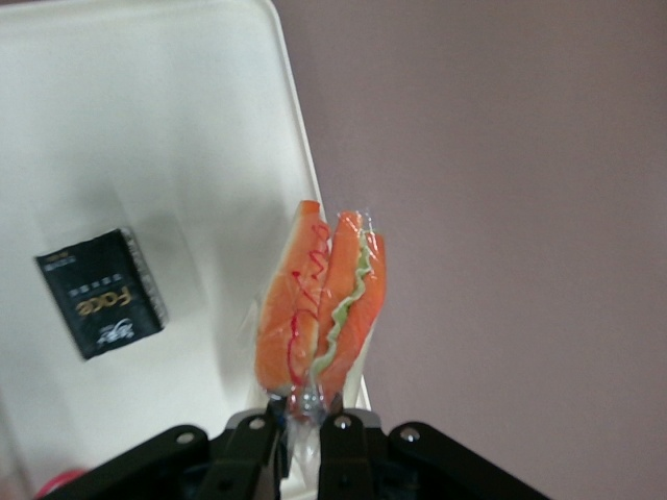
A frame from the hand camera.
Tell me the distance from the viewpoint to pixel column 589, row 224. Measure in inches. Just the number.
13.4
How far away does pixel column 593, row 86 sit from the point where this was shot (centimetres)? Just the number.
33.0
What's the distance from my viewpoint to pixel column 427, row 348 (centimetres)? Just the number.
32.7
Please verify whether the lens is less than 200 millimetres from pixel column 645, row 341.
No.
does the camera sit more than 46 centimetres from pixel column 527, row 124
No.
